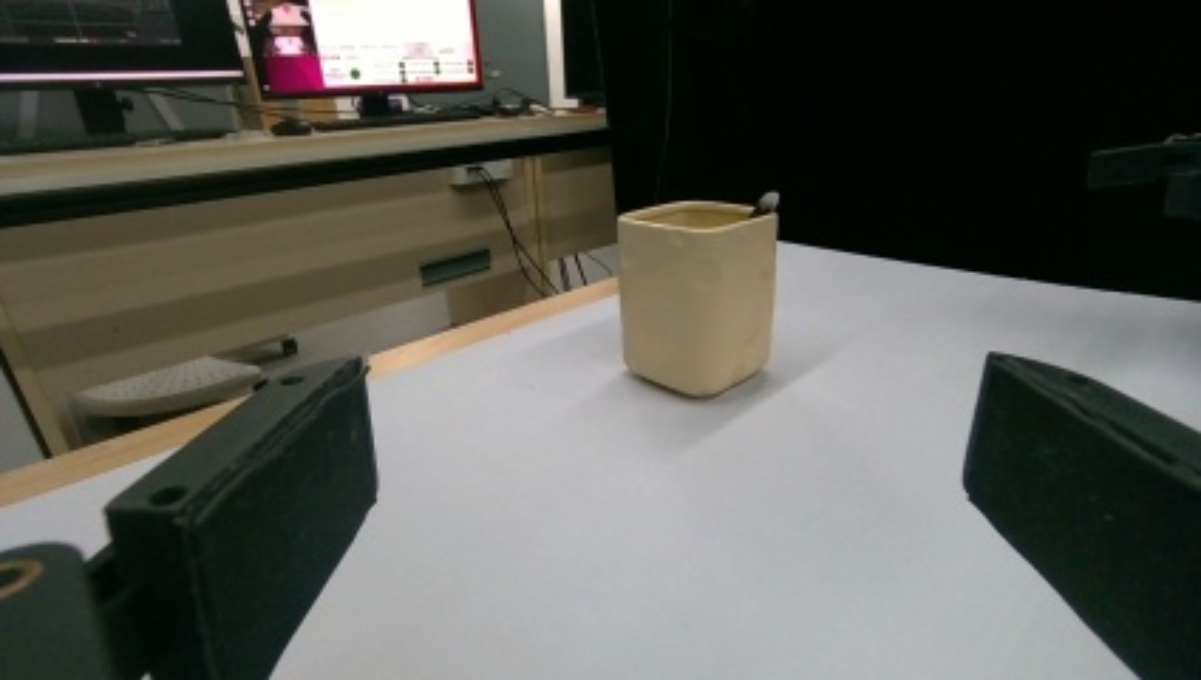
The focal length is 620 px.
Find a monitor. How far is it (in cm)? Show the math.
Pixel: (372, 49)
Endpoints: (253, 58), (480, 58)
Apparent size = 480 - 253 = 227 px
Actual size ≈ 58.5 cm
Distance from the camera = focal length * actual size / apparent size = 620 * 58.5 / 227 = 159.8 cm
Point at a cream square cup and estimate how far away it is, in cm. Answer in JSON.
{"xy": [695, 245], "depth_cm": 34.7}
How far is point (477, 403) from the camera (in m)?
0.404
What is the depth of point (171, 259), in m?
1.203
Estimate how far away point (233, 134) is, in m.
1.418
